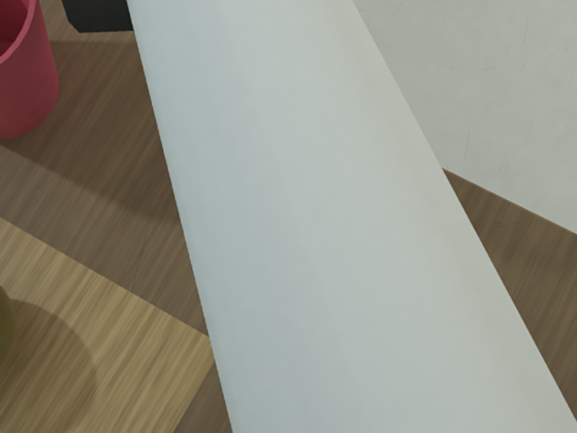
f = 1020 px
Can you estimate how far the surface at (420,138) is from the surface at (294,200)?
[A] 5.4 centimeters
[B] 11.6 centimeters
A
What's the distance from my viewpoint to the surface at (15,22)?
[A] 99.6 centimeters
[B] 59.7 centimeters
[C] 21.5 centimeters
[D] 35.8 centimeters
B
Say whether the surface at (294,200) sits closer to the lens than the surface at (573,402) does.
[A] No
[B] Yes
B
